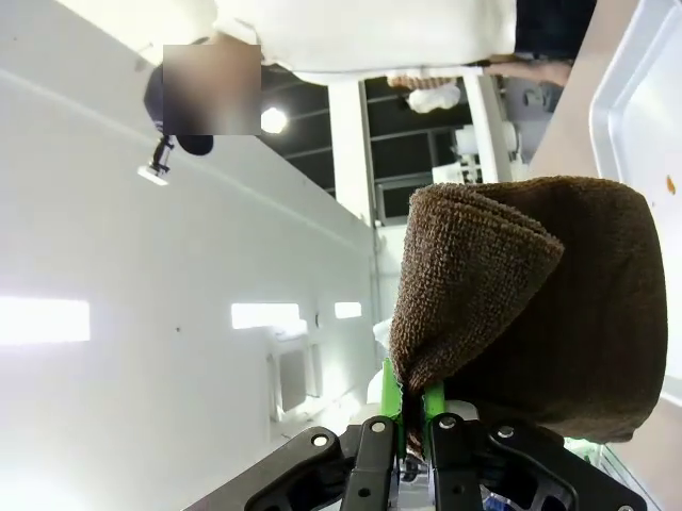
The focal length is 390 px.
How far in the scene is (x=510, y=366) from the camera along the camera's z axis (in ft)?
0.419

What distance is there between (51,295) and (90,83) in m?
1.043

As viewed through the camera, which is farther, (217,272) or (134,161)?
(217,272)

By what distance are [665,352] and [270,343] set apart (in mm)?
3067

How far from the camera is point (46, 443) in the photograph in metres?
1.155

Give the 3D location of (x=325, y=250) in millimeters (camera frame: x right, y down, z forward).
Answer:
(-105, -187, 4407)

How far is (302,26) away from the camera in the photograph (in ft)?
2.007

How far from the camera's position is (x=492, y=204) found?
10.8 cm

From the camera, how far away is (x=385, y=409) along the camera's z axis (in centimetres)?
11.4

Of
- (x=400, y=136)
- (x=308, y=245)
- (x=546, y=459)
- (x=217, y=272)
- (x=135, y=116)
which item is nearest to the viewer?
(x=546, y=459)

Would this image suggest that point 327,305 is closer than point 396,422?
No

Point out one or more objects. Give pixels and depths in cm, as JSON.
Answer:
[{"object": "cloth", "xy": [533, 286], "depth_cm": 10.8}]

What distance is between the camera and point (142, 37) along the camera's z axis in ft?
9.296

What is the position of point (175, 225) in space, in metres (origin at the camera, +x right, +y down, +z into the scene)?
(-0.938, -0.247, 2.153)

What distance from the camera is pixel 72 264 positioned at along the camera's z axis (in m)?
1.450

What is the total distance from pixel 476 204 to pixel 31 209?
5.689 feet

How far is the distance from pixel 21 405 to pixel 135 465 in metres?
0.713

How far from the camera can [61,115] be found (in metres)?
1.367
